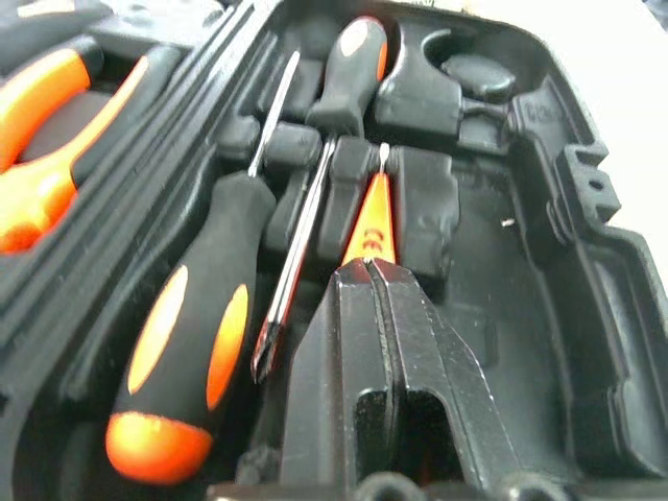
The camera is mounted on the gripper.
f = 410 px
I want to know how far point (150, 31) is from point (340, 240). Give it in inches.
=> about 5.3 in
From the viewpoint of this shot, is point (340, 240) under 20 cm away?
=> yes
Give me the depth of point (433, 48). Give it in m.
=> about 0.199 m
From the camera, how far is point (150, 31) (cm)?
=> about 17.8 cm
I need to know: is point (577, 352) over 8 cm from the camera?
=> yes
